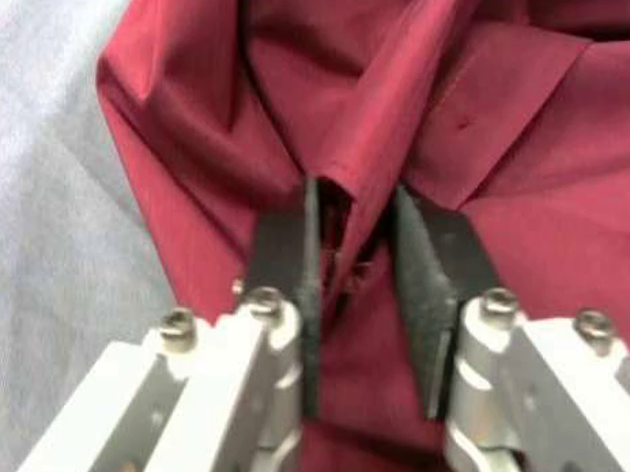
Question: Which is closest to the camera between the shirt at (587,128) and point (85,301)?
Answer: point (85,301)

Question: Point (33,415) — depth (inches)? Digits only.
Answer: 4.5

Question: What distance is point (558,129) from the camera at (inches)? Digits only.
Answer: 6.1

Question: I want to know how far point (393,72) is from the camera. [inches] Digits only.
Answer: 5.0

Question: Measure point (138,159) to the shirt at (587,128), straight line. [inches] Digits only.
Answer: 6.0

Question: For this image, determine the depth of point (138,159). [inches] Digits only.
Answer: 5.1

Question: Point (159,222) is how far from the camera (inches)? Digits only.
Answer: 5.0

